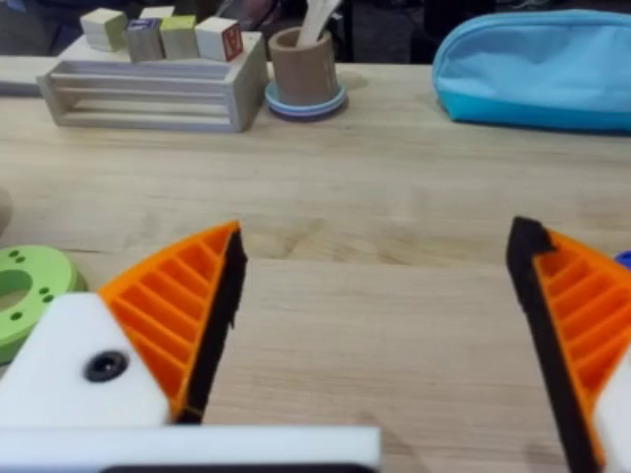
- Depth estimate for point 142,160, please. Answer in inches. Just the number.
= 20.3
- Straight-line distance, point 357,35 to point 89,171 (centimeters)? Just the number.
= 256.6
